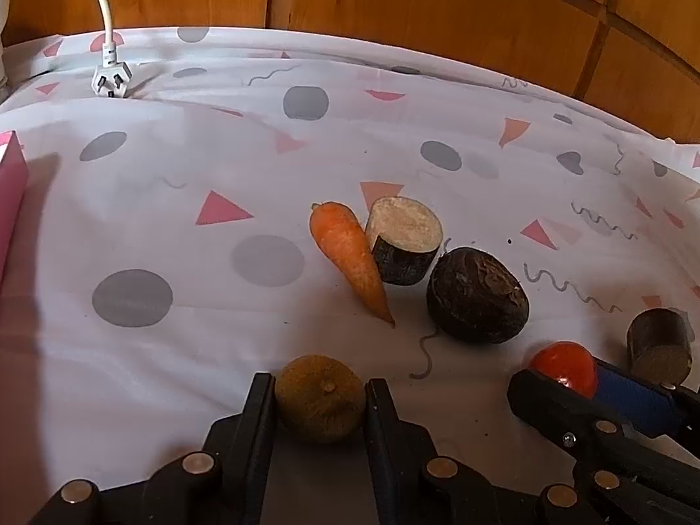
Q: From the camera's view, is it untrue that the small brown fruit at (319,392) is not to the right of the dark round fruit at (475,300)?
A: No.
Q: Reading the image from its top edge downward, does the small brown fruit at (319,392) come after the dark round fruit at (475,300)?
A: Yes.
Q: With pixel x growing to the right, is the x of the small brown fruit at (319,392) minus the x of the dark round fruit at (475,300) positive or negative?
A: Negative.
